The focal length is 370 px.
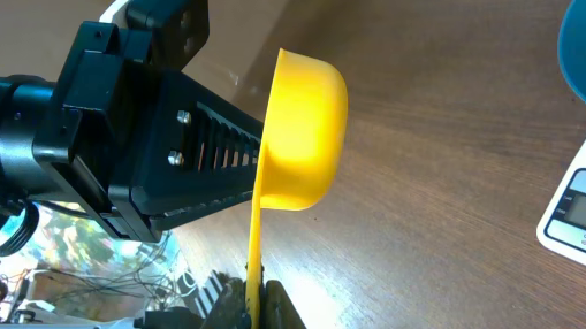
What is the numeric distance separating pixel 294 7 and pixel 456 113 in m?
0.578

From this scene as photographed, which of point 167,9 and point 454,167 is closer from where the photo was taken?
point 167,9

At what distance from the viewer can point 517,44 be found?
15.71 inches

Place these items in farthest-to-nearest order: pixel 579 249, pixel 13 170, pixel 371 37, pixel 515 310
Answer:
pixel 371 37, pixel 515 310, pixel 579 249, pixel 13 170

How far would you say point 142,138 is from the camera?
153 millimetres

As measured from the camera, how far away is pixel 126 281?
248.9 cm

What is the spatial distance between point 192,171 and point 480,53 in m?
0.387

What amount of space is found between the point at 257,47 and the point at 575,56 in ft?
2.433

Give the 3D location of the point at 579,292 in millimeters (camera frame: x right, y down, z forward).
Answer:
(199, 89, 279)

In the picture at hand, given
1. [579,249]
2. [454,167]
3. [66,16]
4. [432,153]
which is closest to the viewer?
[579,249]

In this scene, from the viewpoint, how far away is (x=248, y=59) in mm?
909

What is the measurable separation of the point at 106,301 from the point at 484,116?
2.628 meters

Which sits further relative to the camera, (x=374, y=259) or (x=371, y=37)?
(x=371, y=37)

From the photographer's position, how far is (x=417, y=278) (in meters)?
0.369

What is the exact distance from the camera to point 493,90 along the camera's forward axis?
0.396 meters

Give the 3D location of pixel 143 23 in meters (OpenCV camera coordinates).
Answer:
(-0.075, -0.071, 0.180)

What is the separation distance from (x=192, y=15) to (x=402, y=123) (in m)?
0.325

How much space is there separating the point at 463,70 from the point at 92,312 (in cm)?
262.7

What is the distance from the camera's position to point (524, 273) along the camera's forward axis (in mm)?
307

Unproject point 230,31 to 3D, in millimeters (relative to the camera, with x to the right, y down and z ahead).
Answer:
(-148, -314, 869)

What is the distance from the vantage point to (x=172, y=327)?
14.29 inches

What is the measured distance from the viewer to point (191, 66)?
851 millimetres
